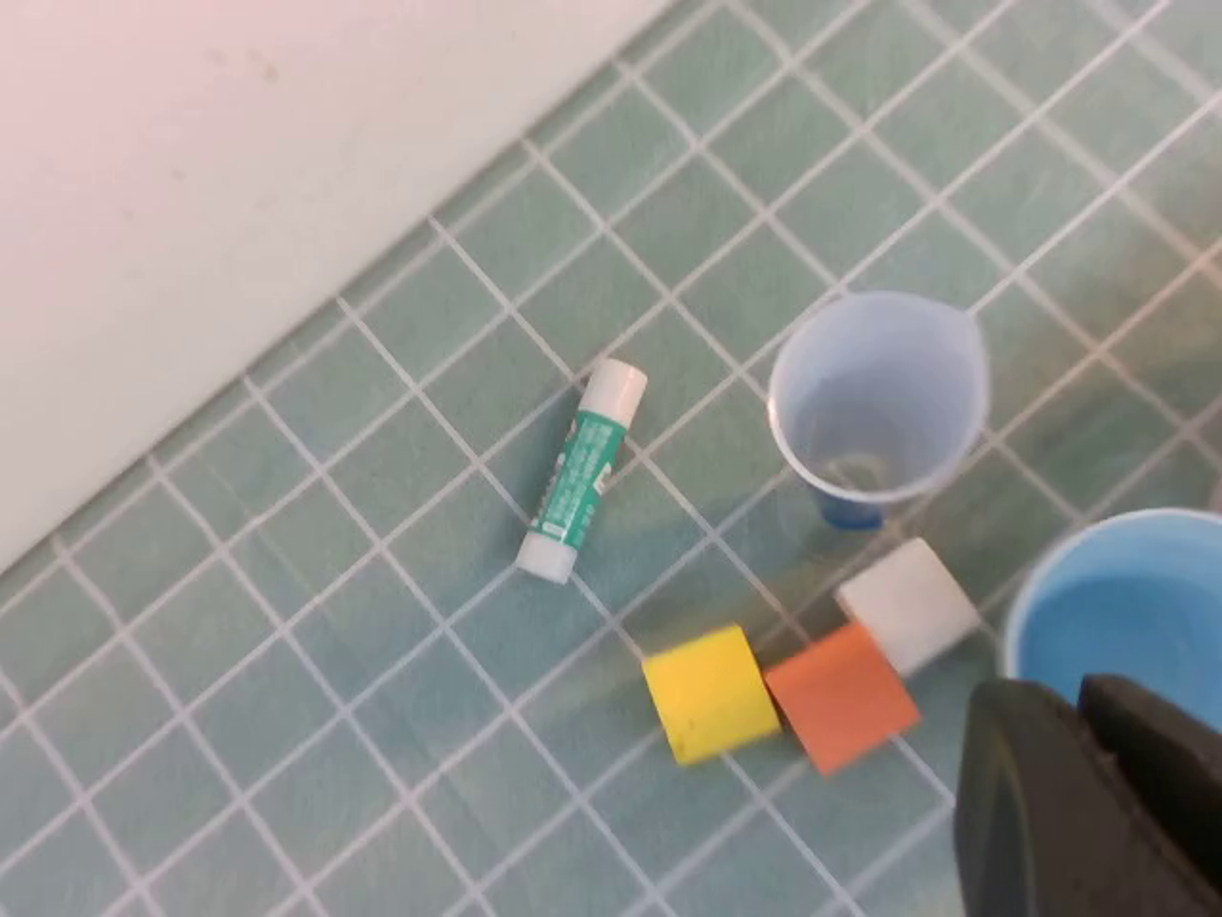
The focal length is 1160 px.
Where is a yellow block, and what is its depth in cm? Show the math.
Location: (707, 686)
Opposite edges: (690, 642), (730, 748)
Apparent span = √((730 - 690)² + (748 - 642)²) = 113 px
Actual span ≈ 3.5 cm
Distance from the camera = focal length × actual span / apparent span = 1160 × 3.5 / 113 = 35.9 cm
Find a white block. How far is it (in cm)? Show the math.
Location: (909, 602)
Opposite edges: (875, 563), (942, 652)
Apparent span = √((942 - 875)² + (652 - 563)²) = 111 px
Actual span ≈ 3.4 cm
Distance from the camera = focal length × actual span / apparent span = 1160 × 3.4 / 111 = 35.5 cm
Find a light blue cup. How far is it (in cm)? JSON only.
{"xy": [1127, 600], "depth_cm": 37.3}
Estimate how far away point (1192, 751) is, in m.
0.097
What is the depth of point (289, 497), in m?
0.445
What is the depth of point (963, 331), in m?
0.293
